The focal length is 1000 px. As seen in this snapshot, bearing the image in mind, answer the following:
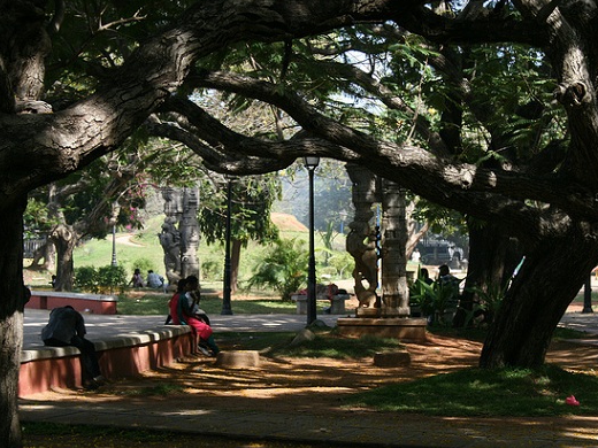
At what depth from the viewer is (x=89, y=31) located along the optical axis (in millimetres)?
11275

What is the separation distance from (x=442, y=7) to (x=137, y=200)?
30.5 metres

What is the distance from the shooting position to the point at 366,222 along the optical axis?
20791 millimetres

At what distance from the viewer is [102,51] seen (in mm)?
12634

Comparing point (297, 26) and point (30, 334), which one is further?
point (30, 334)

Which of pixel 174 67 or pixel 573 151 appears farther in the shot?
pixel 573 151

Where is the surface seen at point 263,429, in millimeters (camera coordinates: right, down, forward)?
(-327, 1914, 9300)

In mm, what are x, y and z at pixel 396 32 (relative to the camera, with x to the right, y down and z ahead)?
(1819, -3585, 18705)

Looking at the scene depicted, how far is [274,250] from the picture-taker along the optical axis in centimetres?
3952

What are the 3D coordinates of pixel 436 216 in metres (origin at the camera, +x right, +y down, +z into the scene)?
(3.08, -0.17, 22.40)

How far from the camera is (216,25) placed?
7.99 m

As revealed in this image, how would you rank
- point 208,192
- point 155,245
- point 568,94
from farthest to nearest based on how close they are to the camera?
point 155,245 > point 208,192 > point 568,94

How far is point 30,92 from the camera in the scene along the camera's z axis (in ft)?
25.3

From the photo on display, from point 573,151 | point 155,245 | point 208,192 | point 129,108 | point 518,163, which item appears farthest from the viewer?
point 155,245

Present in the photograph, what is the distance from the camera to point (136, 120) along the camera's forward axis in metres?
7.54

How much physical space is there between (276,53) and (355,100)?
701 centimetres

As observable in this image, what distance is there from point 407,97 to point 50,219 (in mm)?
20642

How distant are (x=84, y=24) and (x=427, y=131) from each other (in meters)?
8.69

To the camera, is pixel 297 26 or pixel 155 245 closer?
pixel 297 26

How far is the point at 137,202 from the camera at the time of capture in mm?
48635

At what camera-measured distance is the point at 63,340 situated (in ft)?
42.7

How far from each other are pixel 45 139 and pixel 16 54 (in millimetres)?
1229

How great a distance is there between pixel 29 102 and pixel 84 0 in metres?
3.74
